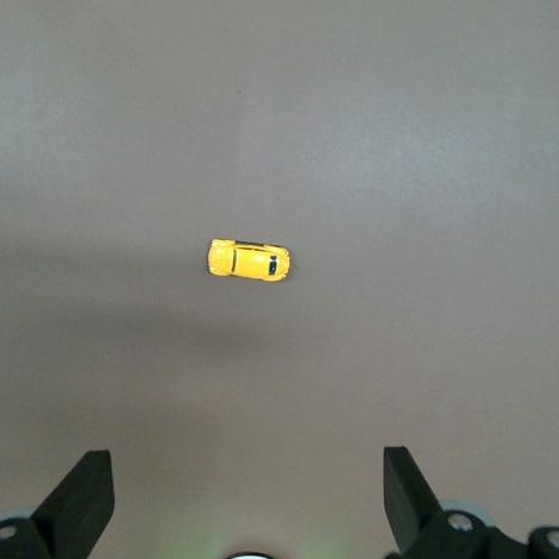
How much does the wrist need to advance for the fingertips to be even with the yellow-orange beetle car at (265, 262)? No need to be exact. About 43 centimeters, forward only.
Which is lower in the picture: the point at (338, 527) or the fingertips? In the picture, the point at (338, 527) appears lower than the fingertips.
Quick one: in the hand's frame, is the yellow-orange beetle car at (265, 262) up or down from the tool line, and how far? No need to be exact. Move the gripper 4 centimeters up.
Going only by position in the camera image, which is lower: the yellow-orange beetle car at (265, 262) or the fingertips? In the camera image, the fingertips appear lower than the yellow-orange beetle car at (265, 262).
